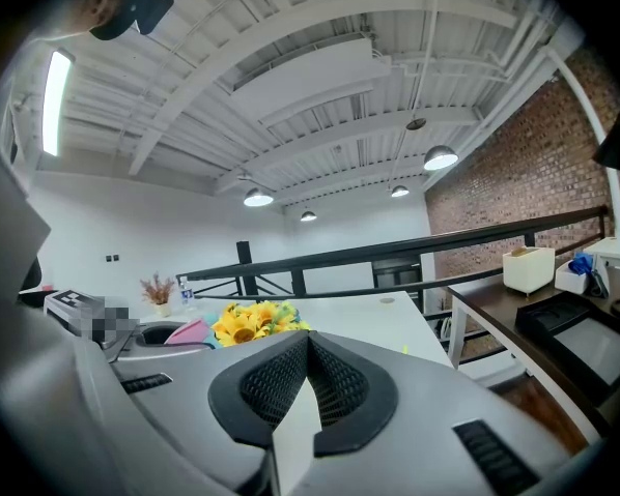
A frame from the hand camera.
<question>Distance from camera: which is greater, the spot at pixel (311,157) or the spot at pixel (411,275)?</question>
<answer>It's the spot at pixel (411,275).</answer>
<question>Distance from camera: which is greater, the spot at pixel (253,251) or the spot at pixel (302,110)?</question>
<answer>It's the spot at pixel (253,251).</answer>
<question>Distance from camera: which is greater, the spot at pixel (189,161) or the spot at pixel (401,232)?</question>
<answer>It's the spot at pixel (401,232).</answer>
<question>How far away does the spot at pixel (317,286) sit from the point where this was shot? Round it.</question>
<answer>5.2 metres or so.</answer>
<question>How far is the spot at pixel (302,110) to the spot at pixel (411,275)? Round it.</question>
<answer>Roughly 5.9 metres in a straight line.</answer>
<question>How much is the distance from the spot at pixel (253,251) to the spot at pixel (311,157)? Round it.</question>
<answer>My estimate is 2.8 metres.</answer>
